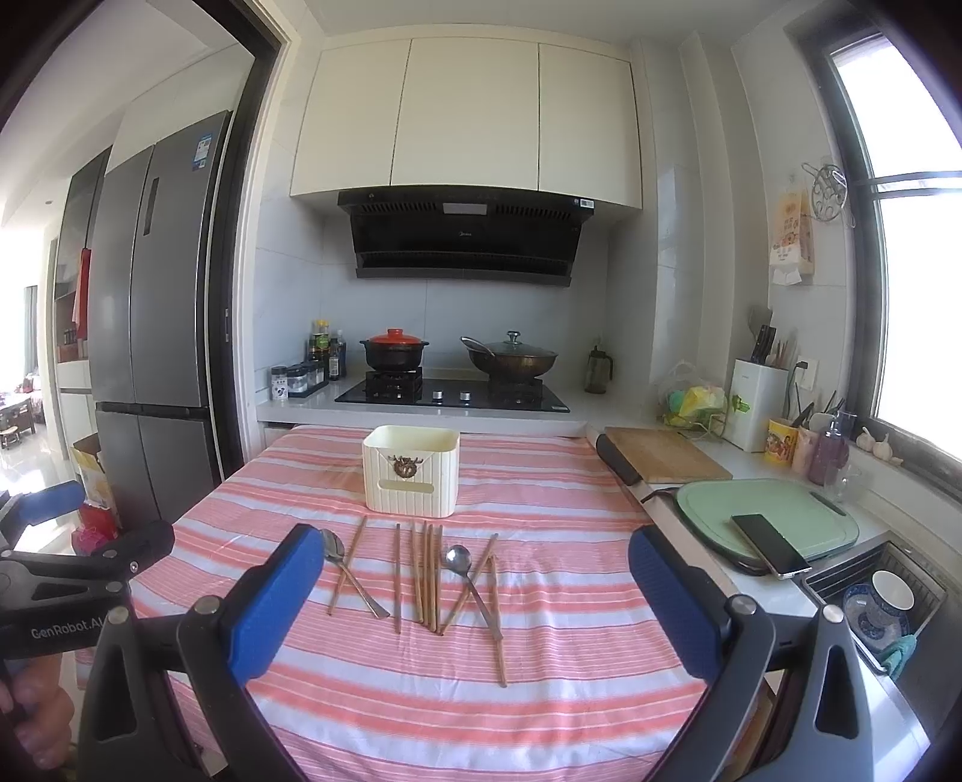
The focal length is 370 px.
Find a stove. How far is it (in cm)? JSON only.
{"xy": [379, 387], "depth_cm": 127.8}
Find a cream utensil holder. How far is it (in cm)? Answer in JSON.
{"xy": [409, 462], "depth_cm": 60.5}
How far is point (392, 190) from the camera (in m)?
1.071
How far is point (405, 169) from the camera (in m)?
1.042
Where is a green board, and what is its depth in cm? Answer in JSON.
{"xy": [780, 506], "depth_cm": 50.6}
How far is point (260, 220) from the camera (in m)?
0.905
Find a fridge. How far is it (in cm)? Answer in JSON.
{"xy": [175, 408], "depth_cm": 98.4}
